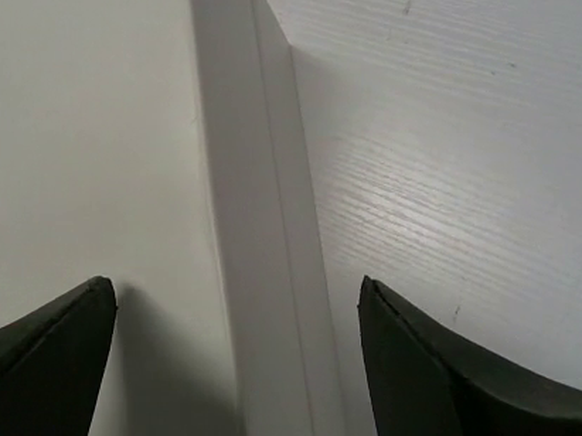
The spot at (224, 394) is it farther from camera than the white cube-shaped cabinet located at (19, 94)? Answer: Nope
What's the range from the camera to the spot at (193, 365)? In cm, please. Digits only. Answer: 14.4
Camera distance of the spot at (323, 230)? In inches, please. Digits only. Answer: 11.8
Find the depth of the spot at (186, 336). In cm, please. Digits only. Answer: 14.5
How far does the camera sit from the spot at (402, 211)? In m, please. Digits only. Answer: 0.292
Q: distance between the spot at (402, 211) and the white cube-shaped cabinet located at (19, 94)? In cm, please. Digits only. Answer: 19.3
